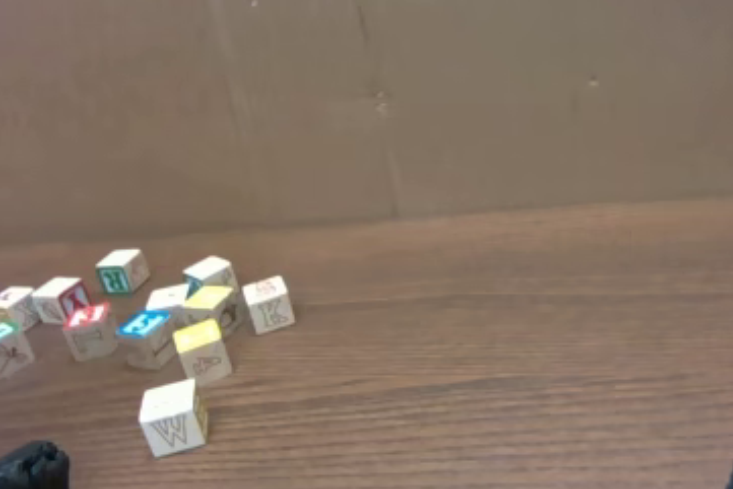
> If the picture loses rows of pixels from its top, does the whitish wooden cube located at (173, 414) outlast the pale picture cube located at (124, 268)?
Yes
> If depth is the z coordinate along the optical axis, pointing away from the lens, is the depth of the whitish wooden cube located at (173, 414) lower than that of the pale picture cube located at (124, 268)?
Yes
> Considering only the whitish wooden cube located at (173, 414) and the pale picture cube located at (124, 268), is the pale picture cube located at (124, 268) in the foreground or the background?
The background
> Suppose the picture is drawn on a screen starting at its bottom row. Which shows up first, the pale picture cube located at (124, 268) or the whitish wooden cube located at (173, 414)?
The whitish wooden cube
